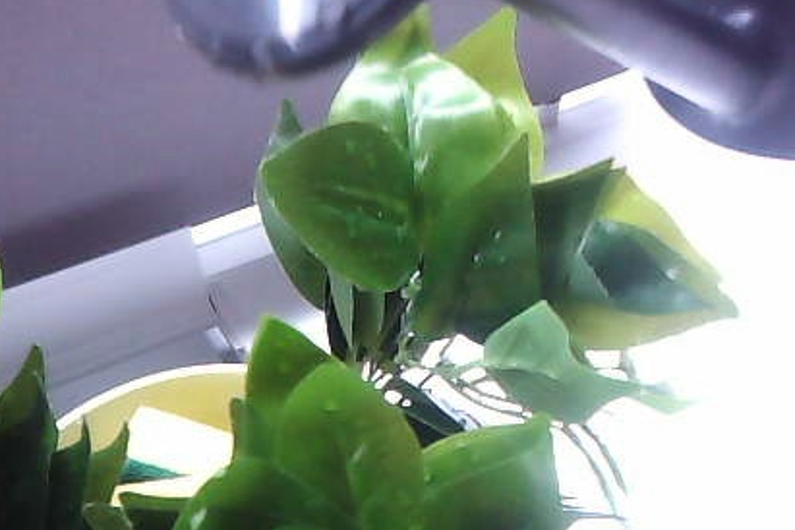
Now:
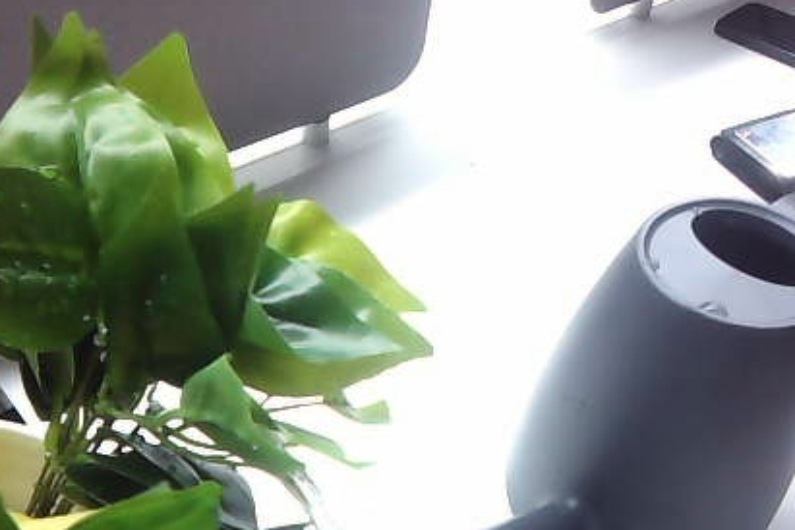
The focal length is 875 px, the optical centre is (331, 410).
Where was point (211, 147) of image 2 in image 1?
[522, 117]
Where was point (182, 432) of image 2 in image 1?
[476, 385]
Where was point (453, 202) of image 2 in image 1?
[686, 186]
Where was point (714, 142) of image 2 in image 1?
out of view
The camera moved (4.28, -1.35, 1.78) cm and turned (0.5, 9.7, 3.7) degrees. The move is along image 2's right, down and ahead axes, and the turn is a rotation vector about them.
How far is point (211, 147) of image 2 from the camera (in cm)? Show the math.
In image 1: (522, 117)
Lens distortion: small
With the camera's turn undone = (522, 117) rotated by (-0.5, -9.7, -3.7) degrees = (352, 125)
Parallax in x = 352 − 211 = 141 px
Pixels from centre = 352 − 331 = 21 px
Depth = (focal length × move right − pixels from centre × move ahead) ÷ parallax = (875 × 4.28 − 21 × 1.78) ÷ 141 = (3745 − 37.38) ÷ 141 = 3707.62 ÷ 141 = 26.3 cm
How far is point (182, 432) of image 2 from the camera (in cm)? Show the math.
In image 1: (476, 385)
Lens distortion: small
With the camera's turn undone = (476, 385) rotated by (-0.5, -9.7, -3.7) degrees = (325, 389)
Parallax in x = 325 − 182 = 143 px
Pixels from centre = 325 − 331 = -6 px
Depth = (focal length × move right − pixels from centre × move ahead) ÷ parallax = (875 × 4.28 − (-6) × 1.78) ÷ 143 = (3745 − (-10.68)) ÷ 143 = 3755.68 ÷ 143 = 26.3 cm
